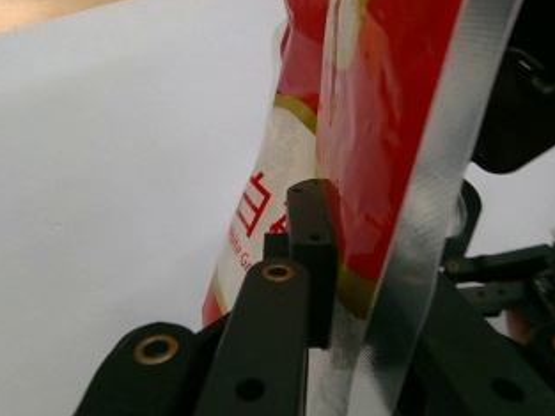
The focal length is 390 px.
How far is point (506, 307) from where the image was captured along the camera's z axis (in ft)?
0.64

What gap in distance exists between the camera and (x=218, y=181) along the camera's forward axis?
305 millimetres

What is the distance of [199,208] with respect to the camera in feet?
0.95

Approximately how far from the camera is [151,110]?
313mm

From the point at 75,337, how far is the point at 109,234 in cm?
6.7

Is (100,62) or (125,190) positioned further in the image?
(100,62)

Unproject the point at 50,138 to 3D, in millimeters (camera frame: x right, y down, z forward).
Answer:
(-162, -49, 275)

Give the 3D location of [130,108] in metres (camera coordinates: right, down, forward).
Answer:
(-0.117, -0.079, 0.307)

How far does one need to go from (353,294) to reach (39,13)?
1.243 feet

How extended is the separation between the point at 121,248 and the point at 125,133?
0.09 meters

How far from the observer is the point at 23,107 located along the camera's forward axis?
27.9 centimetres

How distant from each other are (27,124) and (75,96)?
0.134 ft

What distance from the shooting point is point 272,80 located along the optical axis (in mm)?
369

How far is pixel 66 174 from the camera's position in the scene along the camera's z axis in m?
0.27

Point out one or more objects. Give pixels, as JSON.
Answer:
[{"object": "pouch", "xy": [367, 108]}]

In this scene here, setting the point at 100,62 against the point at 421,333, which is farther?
the point at 100,62

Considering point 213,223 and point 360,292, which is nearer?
point 360,292

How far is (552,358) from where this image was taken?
57 mm
